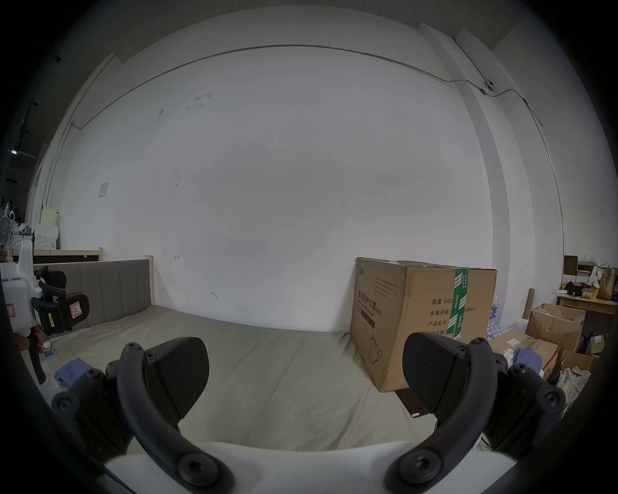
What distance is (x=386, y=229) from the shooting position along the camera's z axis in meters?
1.151

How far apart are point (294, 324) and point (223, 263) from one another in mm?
622

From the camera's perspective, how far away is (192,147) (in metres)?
1.128

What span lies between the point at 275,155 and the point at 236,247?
672 millimetres

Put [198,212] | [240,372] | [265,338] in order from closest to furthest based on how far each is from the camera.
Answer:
[240,372]
[265,338]
[198,212]

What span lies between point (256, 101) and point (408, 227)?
154.3cm

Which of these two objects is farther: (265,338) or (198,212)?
(198,212)

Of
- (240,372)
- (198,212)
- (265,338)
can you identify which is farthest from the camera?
(198,212)

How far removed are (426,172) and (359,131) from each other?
60.9cm

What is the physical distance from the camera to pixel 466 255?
116.8cm

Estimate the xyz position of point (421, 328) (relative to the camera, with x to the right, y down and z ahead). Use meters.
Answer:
(0.393, 0.283, 0.521)

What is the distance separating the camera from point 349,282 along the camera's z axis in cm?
114.5

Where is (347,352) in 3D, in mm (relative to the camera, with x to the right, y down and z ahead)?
(199, 552, 845)

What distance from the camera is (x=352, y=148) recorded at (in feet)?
3.761

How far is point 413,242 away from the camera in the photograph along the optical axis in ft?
3.788

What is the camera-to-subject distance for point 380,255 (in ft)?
3.775

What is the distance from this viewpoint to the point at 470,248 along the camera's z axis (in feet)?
3.831

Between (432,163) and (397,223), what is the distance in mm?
638

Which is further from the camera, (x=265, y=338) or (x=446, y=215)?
(x=446, y=215)

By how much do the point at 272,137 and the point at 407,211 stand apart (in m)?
1.095

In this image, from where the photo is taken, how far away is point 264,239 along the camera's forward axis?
1.136 metres

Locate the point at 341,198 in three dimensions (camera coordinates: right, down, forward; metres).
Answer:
(0.208, -0.320, 1.146)

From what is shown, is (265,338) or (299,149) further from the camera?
(299,149)
